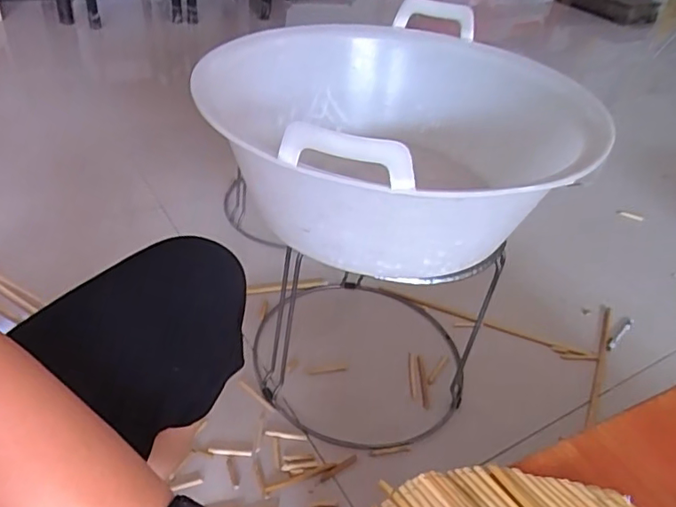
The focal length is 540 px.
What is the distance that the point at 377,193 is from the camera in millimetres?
472

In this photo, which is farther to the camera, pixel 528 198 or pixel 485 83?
pixel 485 83

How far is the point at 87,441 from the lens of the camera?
11.11 inches

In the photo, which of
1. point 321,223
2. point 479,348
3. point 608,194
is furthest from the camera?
point 608,194

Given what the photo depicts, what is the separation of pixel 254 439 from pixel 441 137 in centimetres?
55.3

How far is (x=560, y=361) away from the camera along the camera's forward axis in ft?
3.270

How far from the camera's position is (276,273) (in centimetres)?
123.6

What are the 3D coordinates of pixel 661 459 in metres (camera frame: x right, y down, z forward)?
(0.331, 0.211, 0.558)

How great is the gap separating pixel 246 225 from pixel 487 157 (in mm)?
555

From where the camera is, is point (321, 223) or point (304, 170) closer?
point (304, 170)

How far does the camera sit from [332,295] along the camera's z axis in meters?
1.066

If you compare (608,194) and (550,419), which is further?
(608,194)

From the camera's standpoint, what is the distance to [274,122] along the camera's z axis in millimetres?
823

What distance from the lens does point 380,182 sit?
0.465 metres

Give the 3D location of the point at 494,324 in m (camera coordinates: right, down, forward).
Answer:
(0.300, 0.137, 1.048)

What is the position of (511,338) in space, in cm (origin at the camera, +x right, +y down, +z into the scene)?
(32.7, 16.2, 103.0)

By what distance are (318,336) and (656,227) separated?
3.365 feet

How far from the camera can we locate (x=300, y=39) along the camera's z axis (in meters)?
0.826

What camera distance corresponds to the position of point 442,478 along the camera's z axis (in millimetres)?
491

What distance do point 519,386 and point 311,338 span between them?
36.7cm

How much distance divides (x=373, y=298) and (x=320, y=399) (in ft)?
0.924

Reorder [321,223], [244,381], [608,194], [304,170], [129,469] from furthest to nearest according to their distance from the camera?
[608,194] > [244,381] > [321,223] > [304,170] > [129,469]

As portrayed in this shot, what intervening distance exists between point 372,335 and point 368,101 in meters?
0.406
